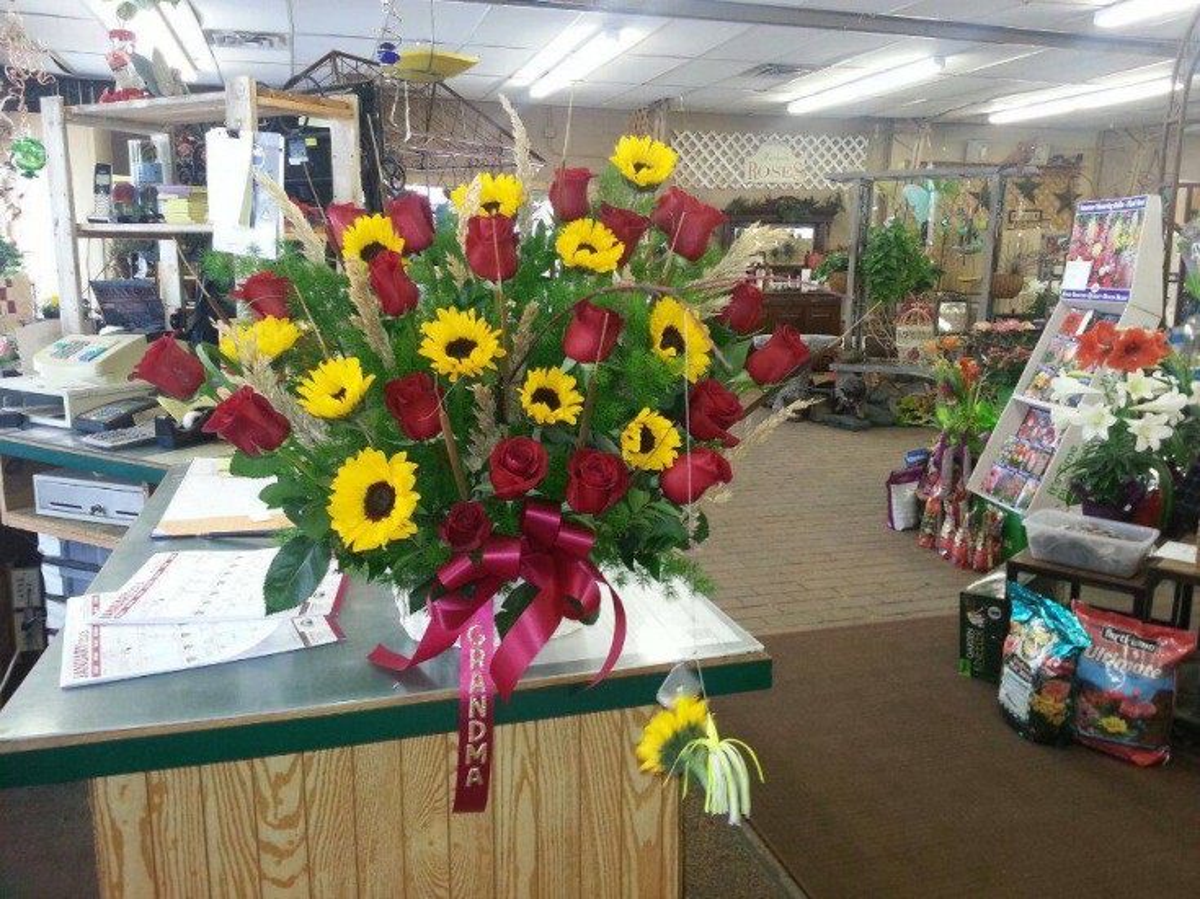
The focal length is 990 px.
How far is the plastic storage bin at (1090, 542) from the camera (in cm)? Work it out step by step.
Edges: (1023, 524), (1153, 551)
Physical size ≈ 39.2 cm
Size in the image = √((1153 - 1023)² + (551 - 524)²) = 133 px
Distance = focal length × physical size / size in the image = 990 × 39.2 / 133 = 291.8 cm
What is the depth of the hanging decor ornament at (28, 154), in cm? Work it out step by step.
Edges: (28, 136), (28, 178)
Physical size ≈ 20.5 cm
Size in the image = 178 - 136 = 42 px
Distance = focal length × physical size / size in the image = 990 × 20.5 / 42 = 483.2 cm
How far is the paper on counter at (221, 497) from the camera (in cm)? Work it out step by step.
Edges: (155, 528), (290, 524)
Physical size ≈ 28.0 cm
Size in the image = √((290 - 155)² + (528 - 524)²) = 135 px
Distance = focal length × physical size / size in the image = 990 × 28.0 / 135 = 205.3 cm
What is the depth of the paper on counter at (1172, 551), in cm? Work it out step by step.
Edges: (1153, 553), (1196, 560)
Physical size ≈ 12.7 cm
Size in the image = √((1196 - 1153)² + (560 - 553)²) = 44 px
Distance = focal length × physical size / size in the image = 990 × 12.7 / 44 = 285.8 cm
